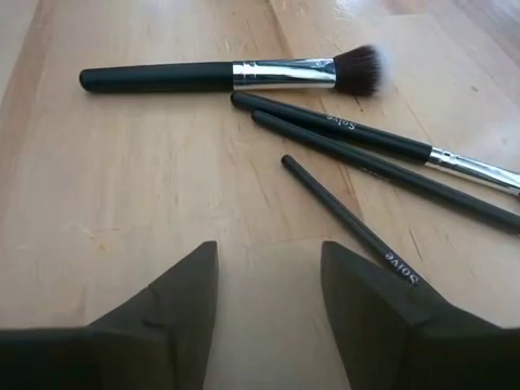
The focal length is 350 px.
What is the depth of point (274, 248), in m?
0.114
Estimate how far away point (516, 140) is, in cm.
14.6
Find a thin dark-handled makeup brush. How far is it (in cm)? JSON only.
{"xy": [499, 218], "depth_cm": 11.8}
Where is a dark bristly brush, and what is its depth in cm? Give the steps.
Position in the image: (348, 72)
Edge pixels: (85, 70), (384, 70)
Apparent span = 384 - 85 = 299 px
Actual span ≈ 13.1 cm
Distance = focal length · actual span / apparent span = 350 · 13.1 / 299 = 15.3 cm
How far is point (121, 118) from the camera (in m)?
0.150
